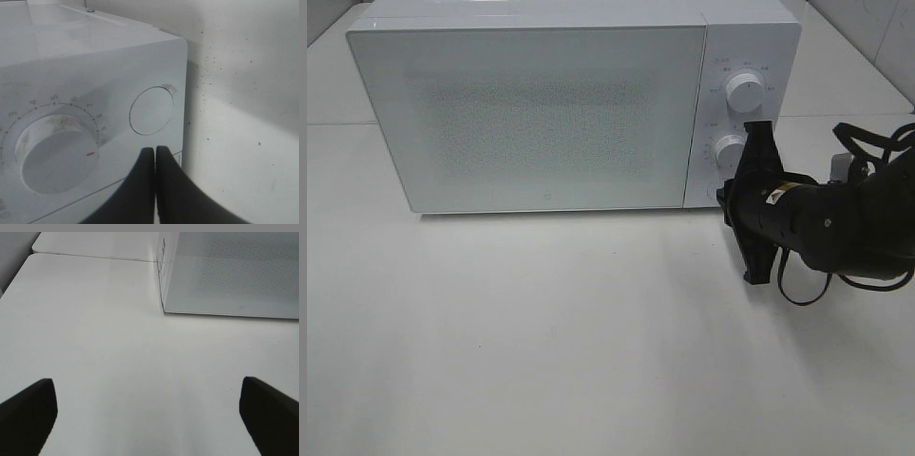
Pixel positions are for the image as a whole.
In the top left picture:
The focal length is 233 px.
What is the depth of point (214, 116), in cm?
16.2
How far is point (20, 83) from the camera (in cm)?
10.2
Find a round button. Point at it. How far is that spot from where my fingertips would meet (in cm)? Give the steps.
Where the fingertips would meet: at (150, 164), depth ≈ 12.0 cm
Round button: at (151, 110), depth ≈ 14.6 cm
Forward = object depth - fingertip depth = 14.6 - 12.0 = 2.6 cm
Right of the fingertips ≈ 0.1 cm
Down from the fingertips ≈ -2.7 cm
Straight-line distance = √(forward² + right² + down²) = √(2.6² + 0.1² + (-2.7)²) = 3.7 cm
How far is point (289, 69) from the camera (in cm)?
11.3
